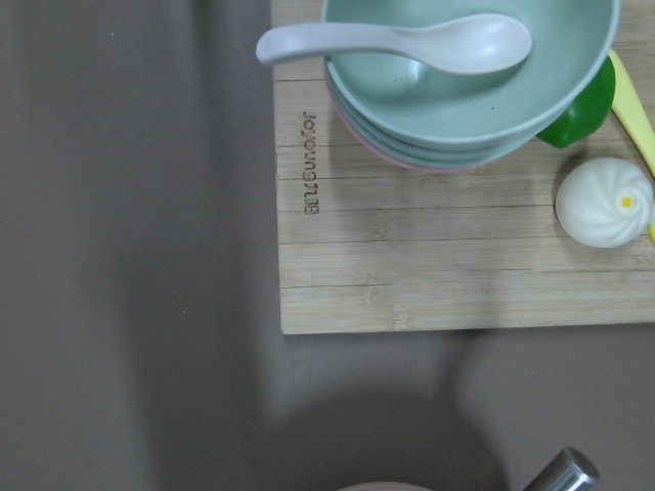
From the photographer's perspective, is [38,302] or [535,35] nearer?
[535,35]

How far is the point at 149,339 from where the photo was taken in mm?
339

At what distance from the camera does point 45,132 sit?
334 mm

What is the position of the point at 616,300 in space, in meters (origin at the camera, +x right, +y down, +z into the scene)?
(0.202, 0.039, 0.331)

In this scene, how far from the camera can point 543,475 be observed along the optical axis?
0.226m

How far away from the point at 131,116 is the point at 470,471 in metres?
0.352

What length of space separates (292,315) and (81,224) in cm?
16.4

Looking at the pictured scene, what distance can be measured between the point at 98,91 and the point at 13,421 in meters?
0.246

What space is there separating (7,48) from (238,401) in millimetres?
300

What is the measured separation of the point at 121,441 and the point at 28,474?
7.3 centimetres

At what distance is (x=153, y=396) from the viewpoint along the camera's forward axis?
13.41 inches

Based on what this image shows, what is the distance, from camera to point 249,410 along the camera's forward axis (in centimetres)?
34.1

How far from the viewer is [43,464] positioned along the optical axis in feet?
1.123

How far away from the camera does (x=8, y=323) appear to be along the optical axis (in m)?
0.339

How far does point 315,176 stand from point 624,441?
0.295m

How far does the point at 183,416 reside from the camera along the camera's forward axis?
34.1 cm

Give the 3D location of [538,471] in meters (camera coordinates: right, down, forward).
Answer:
(0.153, 0.165, 0.343)

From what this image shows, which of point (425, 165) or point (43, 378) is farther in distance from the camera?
point (43, 378)

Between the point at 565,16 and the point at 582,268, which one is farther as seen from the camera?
the point at 582,268

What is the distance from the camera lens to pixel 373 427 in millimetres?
342

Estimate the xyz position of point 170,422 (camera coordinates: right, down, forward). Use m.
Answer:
(-0.114, 0.129, 0.341)
